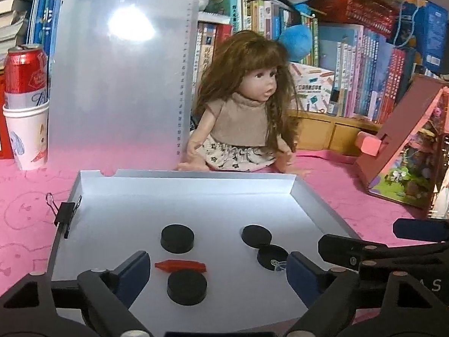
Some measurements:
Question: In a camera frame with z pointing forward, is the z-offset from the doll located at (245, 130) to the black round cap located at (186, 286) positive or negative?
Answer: negative

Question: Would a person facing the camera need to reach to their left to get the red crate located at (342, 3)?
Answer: yes

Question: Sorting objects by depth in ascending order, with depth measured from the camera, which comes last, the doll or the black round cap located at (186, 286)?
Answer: the doll

